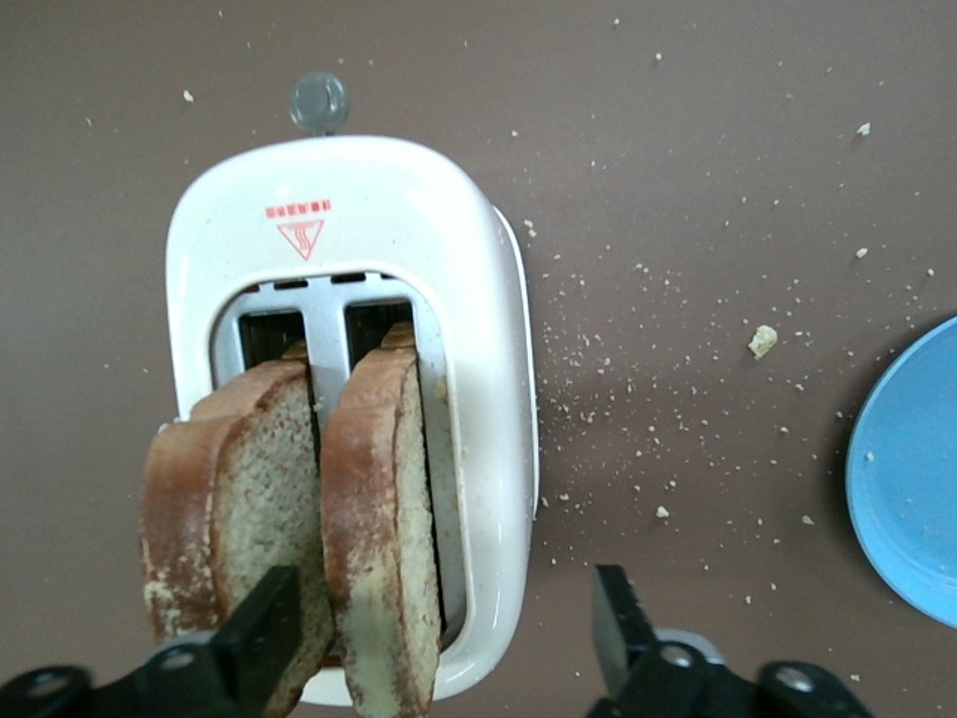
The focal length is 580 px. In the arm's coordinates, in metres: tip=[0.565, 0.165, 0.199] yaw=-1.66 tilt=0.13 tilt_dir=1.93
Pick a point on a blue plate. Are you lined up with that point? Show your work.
Blue plate: at (902, 456)
Where the gripper would land: (470, 515)
Offset right in the picture ≈ 0.237 m
Offset up in the picture ≈ -0.023 m (measured in the arm's xy plane; from this camera angle, the point appears above the landing spot)
Picture right, in the arm's axes = (cos(yaw), sin(yaw)) = (cos(-1.66), sin(-1.66)) = (-0.089, -0.996)
Picture up, in the arm's axes = (-sin(yaw), cos(yaw)) = (0.996, -0.089)
Move = offset right * picture right + offset up * picture up = 0.237 * (-0.089, -0.996) + (-0.023) * (0.996, -0.089) = (-0.044, -0.234) m
Target = tip + move = (0.565, 0.165) + (-0.044, -0.234) = (0.521, -0.069) m
Length of the move = sqrt((-0.044)^2 + (-0.234)^2) = 0.238 m
Lined up (within 0.02 m)? 0.238 >= 0.02, so no
